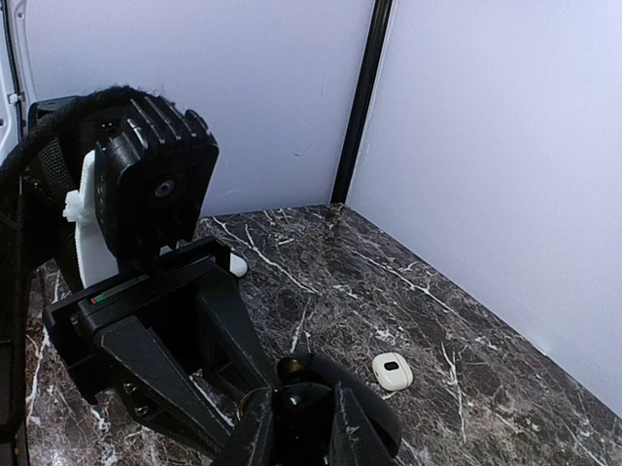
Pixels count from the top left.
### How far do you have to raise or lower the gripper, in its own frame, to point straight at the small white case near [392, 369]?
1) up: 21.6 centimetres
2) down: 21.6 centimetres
2

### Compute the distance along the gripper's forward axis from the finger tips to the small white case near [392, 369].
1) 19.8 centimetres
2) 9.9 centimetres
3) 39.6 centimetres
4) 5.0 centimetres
1

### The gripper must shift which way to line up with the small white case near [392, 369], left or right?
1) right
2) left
1

